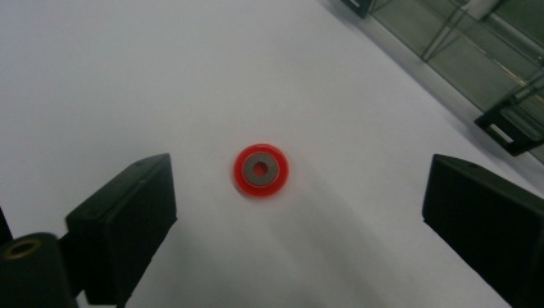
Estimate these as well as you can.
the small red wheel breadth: 3 centimetres.
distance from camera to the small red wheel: 15 centimetres.
